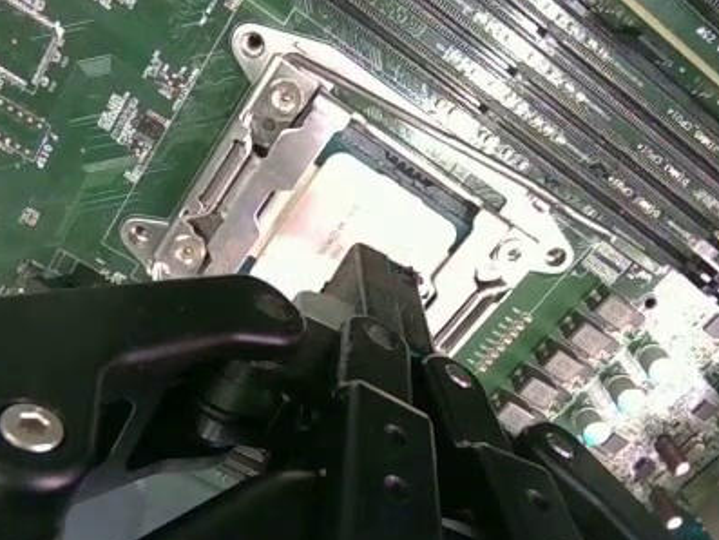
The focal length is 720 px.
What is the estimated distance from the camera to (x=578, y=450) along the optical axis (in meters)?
0.120

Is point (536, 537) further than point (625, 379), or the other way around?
point (625, 379)

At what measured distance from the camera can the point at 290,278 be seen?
186mm

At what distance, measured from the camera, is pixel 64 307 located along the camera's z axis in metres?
0.087

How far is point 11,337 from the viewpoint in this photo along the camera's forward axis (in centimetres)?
7.8

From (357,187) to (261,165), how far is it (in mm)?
24

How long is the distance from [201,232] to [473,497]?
0.112 m

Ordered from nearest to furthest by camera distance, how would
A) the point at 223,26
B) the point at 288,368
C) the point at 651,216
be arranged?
the point at 288,368
the point at 223,26
the point at 651,216

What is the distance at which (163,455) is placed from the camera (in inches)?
3.98

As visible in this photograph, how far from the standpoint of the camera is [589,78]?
0.577 ft

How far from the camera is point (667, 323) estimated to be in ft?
0.681

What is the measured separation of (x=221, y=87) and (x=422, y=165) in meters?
0.052

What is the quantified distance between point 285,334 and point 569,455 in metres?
0.050

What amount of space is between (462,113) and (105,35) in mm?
86

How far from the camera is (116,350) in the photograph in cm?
8.4

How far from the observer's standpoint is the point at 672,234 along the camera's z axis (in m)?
0.193

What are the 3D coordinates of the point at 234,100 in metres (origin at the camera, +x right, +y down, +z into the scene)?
(-0.030, -0.041, 0.175)

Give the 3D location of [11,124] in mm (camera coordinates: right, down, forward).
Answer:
(-85, -36, 173)

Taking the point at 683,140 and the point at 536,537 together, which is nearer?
the point at 536,537

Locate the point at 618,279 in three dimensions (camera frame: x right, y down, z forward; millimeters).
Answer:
(71, 3, 201)

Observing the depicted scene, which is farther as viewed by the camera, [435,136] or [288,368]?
[435,136]

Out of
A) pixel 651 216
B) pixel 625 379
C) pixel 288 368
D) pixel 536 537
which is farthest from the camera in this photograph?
pixel 625 379

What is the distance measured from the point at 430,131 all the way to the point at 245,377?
96 mm
